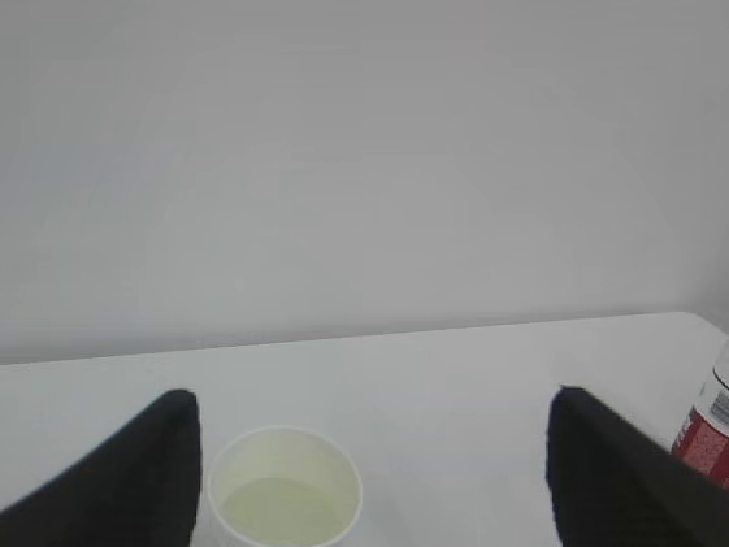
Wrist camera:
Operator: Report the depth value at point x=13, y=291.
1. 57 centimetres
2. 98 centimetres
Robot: 1
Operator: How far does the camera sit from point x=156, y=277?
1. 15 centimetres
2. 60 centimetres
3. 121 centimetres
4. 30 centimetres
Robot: 2
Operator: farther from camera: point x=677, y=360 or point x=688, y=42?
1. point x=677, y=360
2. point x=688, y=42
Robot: 1
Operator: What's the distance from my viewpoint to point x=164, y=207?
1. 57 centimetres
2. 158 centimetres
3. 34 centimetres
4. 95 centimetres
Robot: 1
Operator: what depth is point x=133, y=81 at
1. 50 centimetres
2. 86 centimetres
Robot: 1
